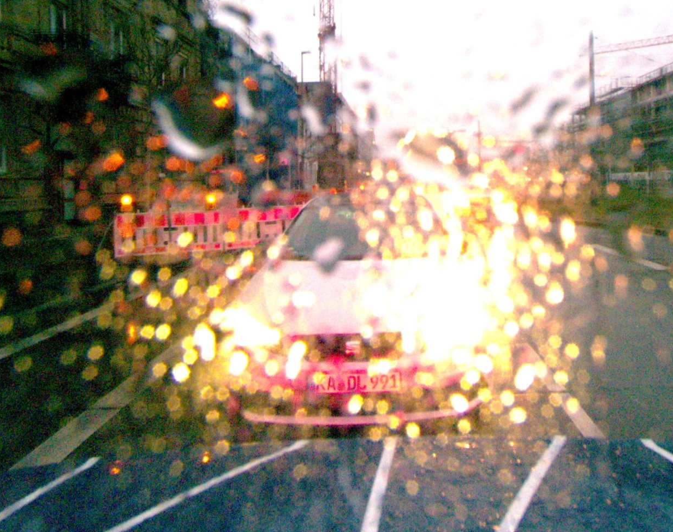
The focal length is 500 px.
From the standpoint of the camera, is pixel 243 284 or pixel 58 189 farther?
pixel 58 189

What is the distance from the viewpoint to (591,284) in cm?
724

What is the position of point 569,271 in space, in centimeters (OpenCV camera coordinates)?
(410, 9, 830)

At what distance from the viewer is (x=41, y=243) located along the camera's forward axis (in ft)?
45.4

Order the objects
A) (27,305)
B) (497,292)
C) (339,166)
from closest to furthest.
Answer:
(497,292) < (27,305) < (339,166)

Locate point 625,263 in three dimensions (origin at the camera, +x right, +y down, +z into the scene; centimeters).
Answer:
(534, -4, 860)

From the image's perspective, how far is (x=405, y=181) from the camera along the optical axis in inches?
734

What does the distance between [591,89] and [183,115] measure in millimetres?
21113

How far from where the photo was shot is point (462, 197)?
17637 millimetres

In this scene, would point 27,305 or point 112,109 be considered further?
point 112,109

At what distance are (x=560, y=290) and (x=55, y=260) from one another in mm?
10012

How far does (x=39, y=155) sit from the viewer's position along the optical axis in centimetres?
1366

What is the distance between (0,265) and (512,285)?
974 centimetres

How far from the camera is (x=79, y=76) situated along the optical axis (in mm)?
13147

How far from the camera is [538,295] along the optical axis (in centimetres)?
682

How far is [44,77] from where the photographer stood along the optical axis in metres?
13.1

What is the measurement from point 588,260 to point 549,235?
4018mm

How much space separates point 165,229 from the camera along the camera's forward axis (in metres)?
11.1

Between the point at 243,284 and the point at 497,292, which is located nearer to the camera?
the point at 497,292

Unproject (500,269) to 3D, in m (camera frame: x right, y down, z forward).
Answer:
(3.01, 0.05, 8.76)

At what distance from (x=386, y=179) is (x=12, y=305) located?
13.5 meters

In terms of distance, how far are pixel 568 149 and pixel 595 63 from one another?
21.7ft

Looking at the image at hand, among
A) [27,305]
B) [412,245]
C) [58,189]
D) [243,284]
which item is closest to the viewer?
[412,245]
